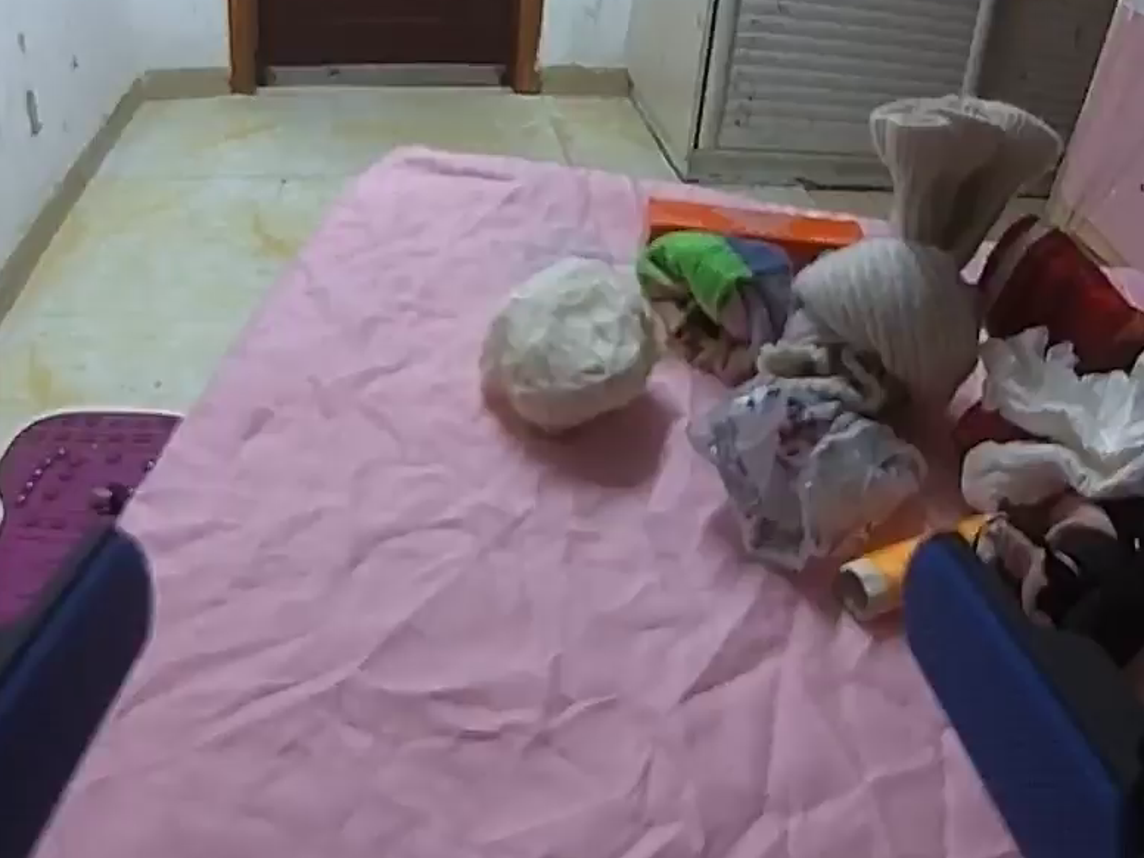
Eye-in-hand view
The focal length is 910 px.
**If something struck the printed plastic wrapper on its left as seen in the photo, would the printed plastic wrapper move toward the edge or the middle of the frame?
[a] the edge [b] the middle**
[a]

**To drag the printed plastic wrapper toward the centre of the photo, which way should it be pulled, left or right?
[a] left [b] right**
[a]

